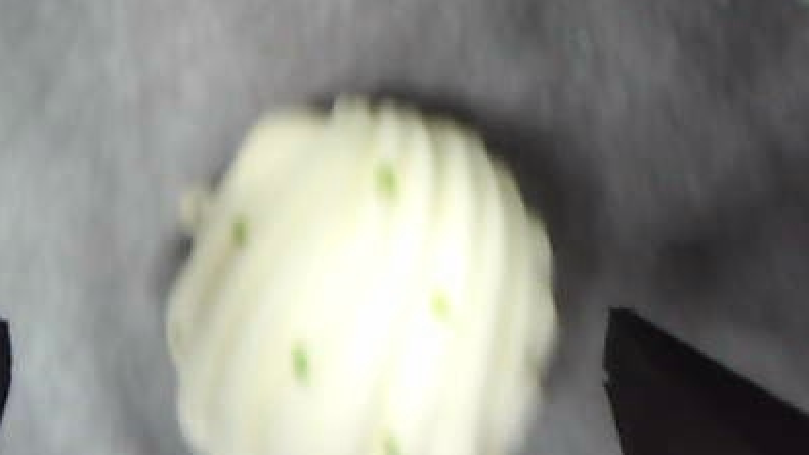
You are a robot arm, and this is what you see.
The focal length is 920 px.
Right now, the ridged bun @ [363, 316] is 0.5in from the gripper tips.
